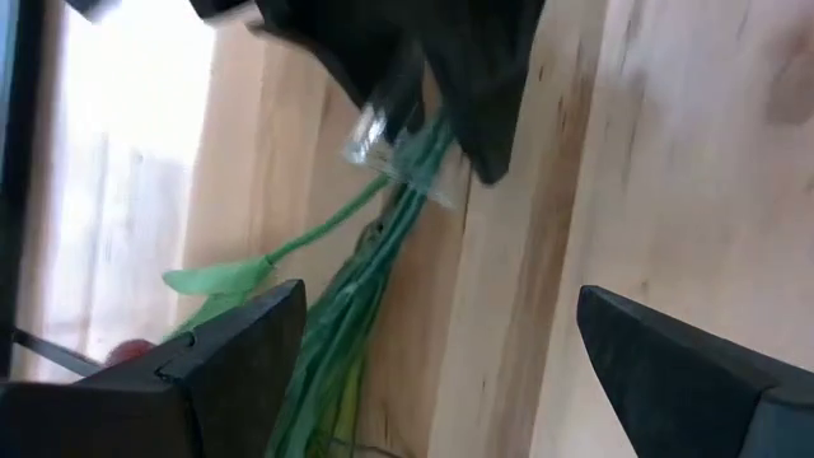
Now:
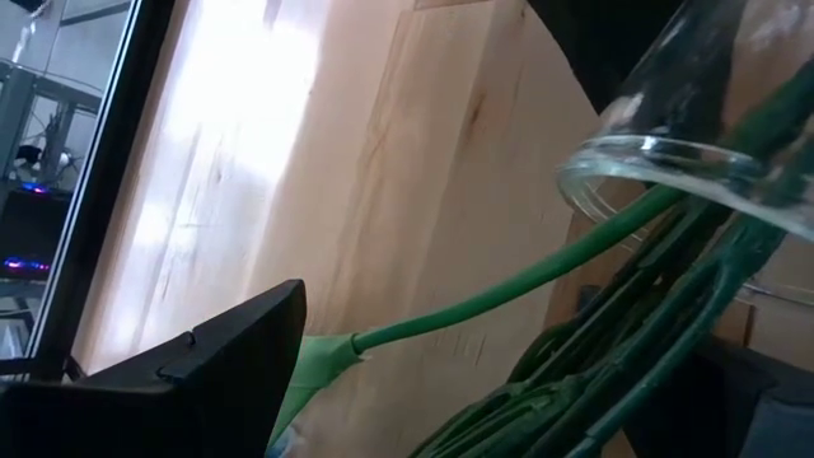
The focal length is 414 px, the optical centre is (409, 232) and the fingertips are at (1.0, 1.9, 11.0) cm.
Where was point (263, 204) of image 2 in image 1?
[186, 175]
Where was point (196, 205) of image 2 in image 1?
[123, 183]
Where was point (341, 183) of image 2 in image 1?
[245, 156]
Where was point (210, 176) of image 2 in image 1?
[131, 157]
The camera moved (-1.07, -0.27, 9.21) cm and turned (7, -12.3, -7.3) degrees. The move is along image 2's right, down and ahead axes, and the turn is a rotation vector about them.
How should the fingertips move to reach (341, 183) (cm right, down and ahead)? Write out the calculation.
Same point in image 1: (245, 156)
Lens distortion: small, but the shift is too small to rely on once the turn is undone
Depth by eye ~ 16.8 cm
Right of the camera = (x - centre x) * depth / focal length = (341 - 409) * 16.8 / 414 = -2.8 cm
Down from the camera = (y - centre y) * depth / focal length = (183 - 232) * 16.8 / 414 = -2.0 cm
Offset = (right, down, depth) - fingertips = (-2.8, -2.0, 16.8) - (1.0, 1.9, 11.0) = (-3.8, -3.9, 5.8) cm
If I closed now, would that point be between the fingertips? no
